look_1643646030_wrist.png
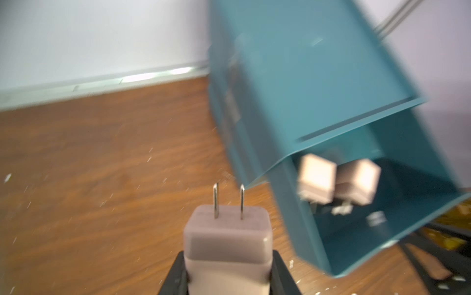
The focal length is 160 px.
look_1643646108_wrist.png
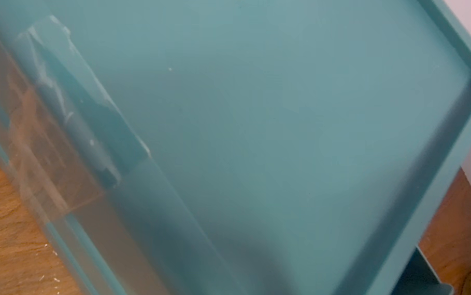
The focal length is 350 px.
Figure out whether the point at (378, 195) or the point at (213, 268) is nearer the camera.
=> The point at (213, 268)
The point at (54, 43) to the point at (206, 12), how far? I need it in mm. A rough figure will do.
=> Around 59 millimeters
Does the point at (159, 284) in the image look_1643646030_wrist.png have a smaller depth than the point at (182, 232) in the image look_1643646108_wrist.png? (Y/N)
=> N
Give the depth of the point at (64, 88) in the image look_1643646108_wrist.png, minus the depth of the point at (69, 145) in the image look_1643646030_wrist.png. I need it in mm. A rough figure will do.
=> -250 millimeters
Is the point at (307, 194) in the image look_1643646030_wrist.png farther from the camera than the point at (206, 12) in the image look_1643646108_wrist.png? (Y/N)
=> Y
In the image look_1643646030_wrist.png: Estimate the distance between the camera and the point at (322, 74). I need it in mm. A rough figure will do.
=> Around 175 millimeters
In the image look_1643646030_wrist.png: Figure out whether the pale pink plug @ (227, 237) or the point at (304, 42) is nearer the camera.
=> The pale pink plug @ (227, 237)
